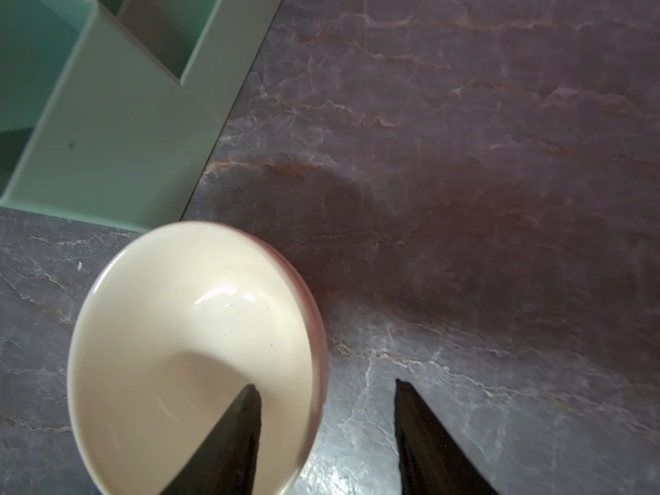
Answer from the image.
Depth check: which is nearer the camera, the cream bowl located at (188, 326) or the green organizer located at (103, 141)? the green organizer
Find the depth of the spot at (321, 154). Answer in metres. 0.175 metres
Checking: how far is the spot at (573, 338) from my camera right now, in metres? 0.142 metres
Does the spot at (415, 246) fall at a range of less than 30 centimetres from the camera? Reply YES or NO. YES
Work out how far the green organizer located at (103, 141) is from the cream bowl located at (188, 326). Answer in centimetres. 9.9 centimetres
